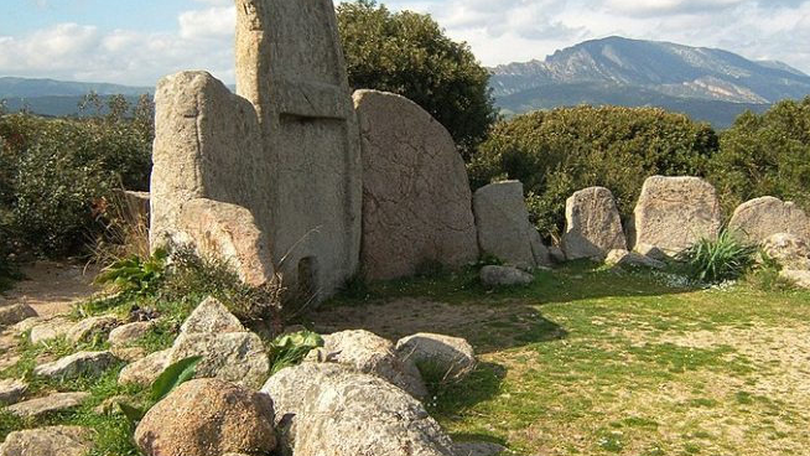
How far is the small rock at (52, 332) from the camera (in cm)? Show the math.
Endpoints: (29, 337), (75, 323)
Actual size: about 43.2 cm
Size in pixels = sqrt((75 - 29)^2 + (337 - 323)^2) = 48 px
Focal length: about 790 px
Depth = focal length * actual size / size in pixels = 790 * 43.2 / 48 = 711.0 cm
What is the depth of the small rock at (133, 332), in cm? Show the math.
Endpoints: (107, 339), (152, 327)
Actual size: about 38.9 cm
Size in pixels = sqrt((152 - 107)^2 + (339 - 327)^2) = 47 px
Depth = focal length * actual size / size in pixels = 790 * 38.9 / 47 = 653.9 cm
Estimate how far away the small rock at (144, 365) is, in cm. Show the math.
Endpoints: (117, 383), (170, 359)
Actual size: about 41.8 cm
Size in pixels = sqrt((170 - 117)^2 + (383 - 359)^2) = 58 px
Depth = focal length * actual size / size in pixels = 790 * 41.8 / 58 = 569.3 cm
